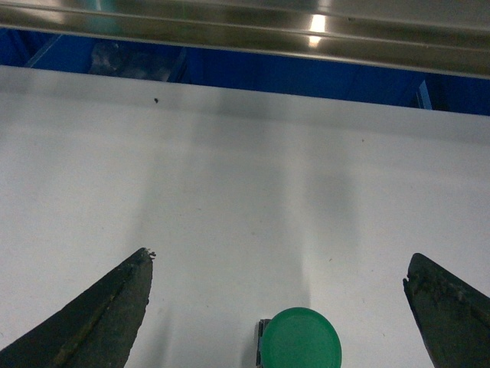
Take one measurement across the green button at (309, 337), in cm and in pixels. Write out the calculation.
Physical size ≈ 3.6 cm
Edges: (260, 337), (338, 337)
Size in pixels = 338 - 260 = 78 px
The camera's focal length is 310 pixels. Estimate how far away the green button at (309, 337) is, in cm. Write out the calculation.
Depth = focal length × physical size / size in pixels = 310 × 3.6 / 78 = 14.3 cm
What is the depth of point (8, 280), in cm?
22.3
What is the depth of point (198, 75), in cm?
65.2
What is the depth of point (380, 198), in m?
0.262
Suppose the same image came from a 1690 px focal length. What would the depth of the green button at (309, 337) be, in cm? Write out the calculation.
Depth = focal length × physical size / size in pixels = 1690 × 3.6 / 78 = 78.0 cm
